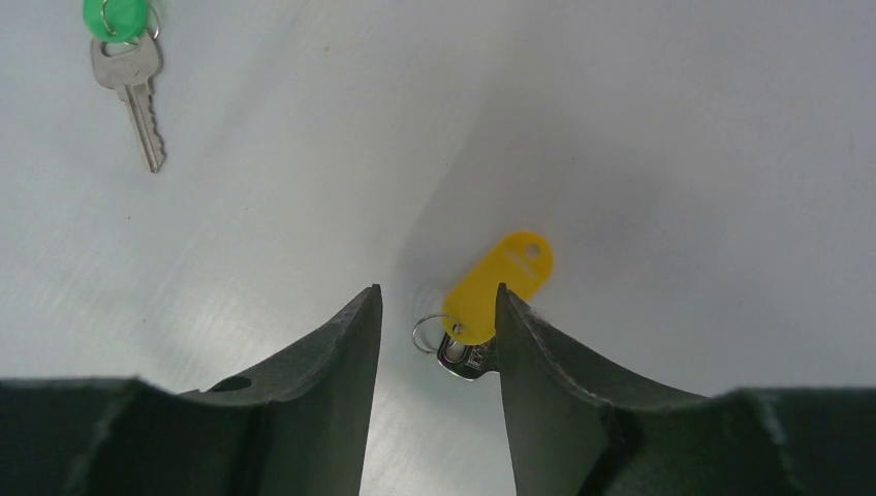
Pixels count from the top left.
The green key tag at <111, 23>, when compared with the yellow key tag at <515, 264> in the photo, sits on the left.
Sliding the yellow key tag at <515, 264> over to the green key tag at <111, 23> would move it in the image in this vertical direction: up.
